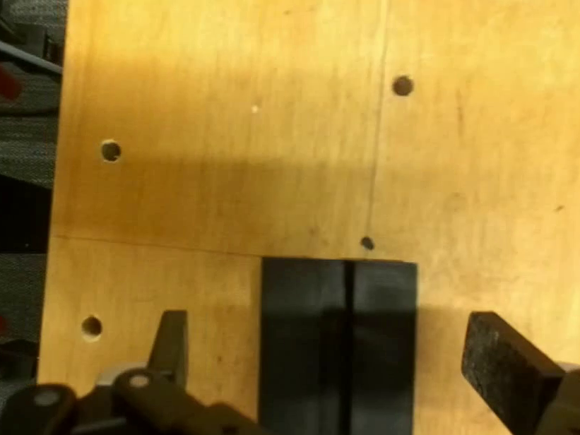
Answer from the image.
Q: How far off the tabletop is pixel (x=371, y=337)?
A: It's 0.015 m up.
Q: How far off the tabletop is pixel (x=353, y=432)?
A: Its height is 0.016 m.
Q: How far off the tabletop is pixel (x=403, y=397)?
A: Its height is 0.015 m.
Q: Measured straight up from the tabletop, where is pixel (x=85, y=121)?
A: It's 0.000 m up.
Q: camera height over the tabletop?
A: It's 0.231 m up.
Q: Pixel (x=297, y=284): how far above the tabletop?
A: It's 0.016 m up.
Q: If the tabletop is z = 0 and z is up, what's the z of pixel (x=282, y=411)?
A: Its height is 0.016 m.
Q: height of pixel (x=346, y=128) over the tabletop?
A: It's 0.000 m up.
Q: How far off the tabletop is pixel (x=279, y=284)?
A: Its height is 0.015 m.
